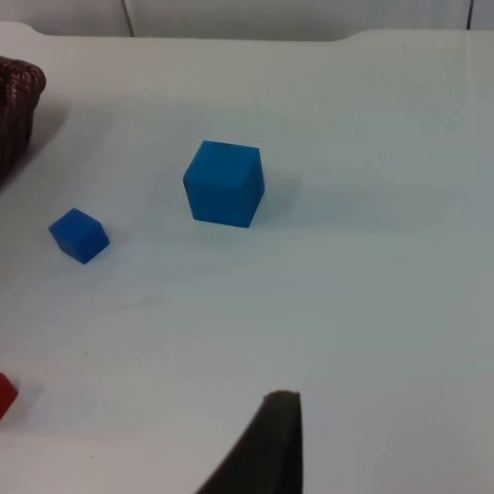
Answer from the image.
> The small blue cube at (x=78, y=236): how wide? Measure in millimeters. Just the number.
37
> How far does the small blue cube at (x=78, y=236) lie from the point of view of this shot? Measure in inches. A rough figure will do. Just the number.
20
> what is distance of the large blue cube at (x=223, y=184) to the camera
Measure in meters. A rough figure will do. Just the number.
0.50
